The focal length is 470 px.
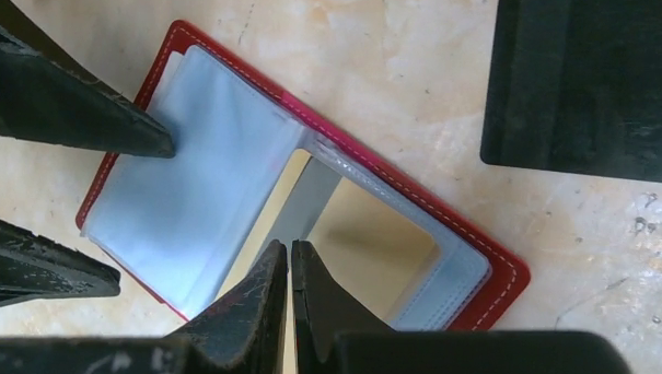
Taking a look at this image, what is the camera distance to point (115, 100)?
0.553 feet

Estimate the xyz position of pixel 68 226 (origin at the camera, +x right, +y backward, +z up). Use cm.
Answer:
(-13.2, -22.9, -2.0)

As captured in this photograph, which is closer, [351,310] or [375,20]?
[351,310]

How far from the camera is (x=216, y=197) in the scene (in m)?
0.18

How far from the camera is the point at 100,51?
8.12 inches

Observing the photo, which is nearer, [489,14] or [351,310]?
[351,310]

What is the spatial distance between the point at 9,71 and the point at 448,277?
6.51 inches

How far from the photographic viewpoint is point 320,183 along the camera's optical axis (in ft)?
0.53

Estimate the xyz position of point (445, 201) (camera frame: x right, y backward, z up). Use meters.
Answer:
(0.036, -0.153, -0.005)

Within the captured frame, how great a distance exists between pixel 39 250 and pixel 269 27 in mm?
106

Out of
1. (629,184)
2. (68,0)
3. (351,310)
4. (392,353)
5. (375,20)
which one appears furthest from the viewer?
(68,0)

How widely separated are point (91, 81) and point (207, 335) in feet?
0.41

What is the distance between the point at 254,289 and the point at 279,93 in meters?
0.09

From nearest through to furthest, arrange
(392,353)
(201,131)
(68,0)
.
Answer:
(392,353) → (201,131) → (68,0)

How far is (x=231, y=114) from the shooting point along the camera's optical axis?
0.576 ft

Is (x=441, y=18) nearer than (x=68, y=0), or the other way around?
(x=441, y=18)

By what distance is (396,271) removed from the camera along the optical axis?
0.15 meters

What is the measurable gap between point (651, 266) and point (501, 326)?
0.145ft

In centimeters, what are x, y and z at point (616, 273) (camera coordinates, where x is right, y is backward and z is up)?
(8.0, -13.7, -2.4)

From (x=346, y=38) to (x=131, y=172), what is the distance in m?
0.11

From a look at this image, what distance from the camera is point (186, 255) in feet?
0.62

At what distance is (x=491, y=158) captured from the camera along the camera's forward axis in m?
0.15

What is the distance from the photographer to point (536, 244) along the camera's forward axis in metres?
0.14
